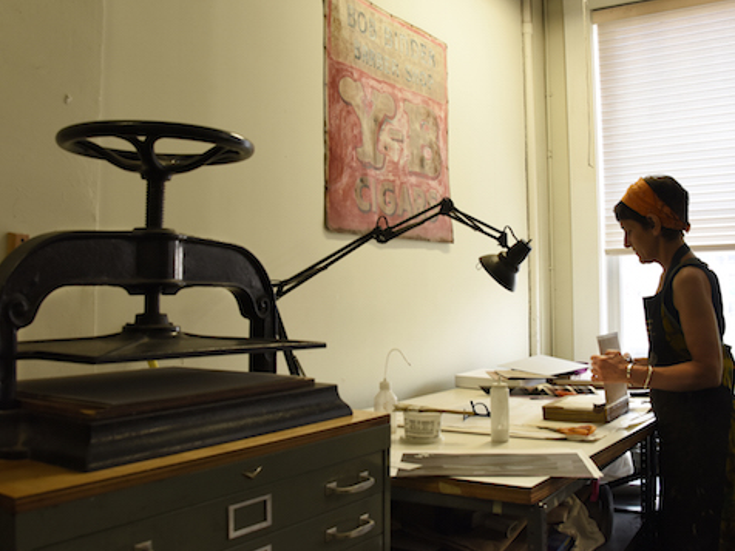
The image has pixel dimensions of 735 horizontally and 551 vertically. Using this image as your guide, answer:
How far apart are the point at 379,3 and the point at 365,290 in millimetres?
1069

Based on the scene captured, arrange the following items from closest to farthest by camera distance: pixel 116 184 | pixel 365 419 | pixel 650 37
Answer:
pixel 365 419
pixel 116 184
pixel 650 37

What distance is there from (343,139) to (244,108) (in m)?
0.46

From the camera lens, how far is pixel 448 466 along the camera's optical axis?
1.55 metres

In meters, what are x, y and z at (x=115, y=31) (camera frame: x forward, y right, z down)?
(1.65, -0.59, -0.57)

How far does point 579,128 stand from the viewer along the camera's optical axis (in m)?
3.96

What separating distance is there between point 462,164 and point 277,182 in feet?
4.12

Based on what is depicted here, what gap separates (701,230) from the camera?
3.70 m

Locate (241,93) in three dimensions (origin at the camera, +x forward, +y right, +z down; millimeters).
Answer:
(2009, -356, -515)

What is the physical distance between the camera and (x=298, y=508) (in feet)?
3.32

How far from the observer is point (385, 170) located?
2587mm

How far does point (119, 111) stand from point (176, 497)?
109 cm

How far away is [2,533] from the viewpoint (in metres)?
0.70

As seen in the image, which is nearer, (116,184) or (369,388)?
(116,184)

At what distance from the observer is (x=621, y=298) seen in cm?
395

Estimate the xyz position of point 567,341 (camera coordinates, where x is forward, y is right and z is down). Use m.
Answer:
(4.00, 1.12, 0.37)

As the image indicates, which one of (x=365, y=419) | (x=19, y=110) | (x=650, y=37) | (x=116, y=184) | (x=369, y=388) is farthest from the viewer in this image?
(x=650, y=37)

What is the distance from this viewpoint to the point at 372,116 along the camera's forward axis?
99.8 inches

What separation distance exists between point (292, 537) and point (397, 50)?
6.91ft

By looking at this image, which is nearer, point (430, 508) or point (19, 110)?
point (19, 110)

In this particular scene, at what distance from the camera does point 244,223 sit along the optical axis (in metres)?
2.00

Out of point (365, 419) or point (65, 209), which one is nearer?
point (365, 419)

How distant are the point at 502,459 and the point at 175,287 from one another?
942mm
